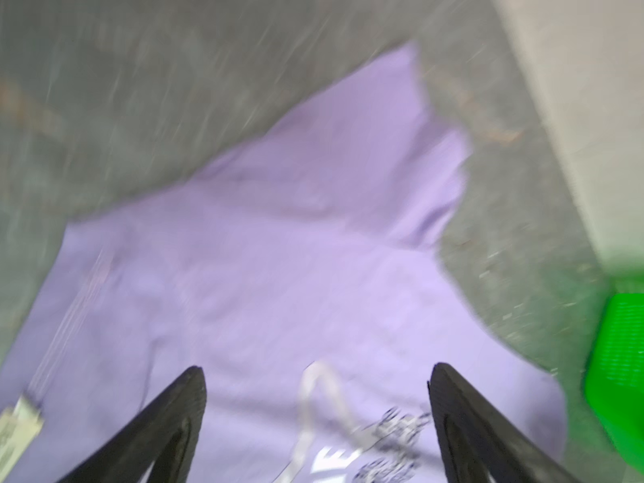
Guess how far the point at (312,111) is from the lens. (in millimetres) 191 millimetres.
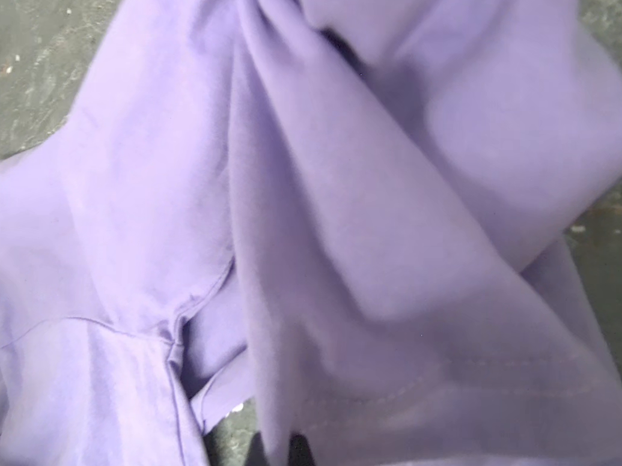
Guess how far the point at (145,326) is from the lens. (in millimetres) 200 millimetres.
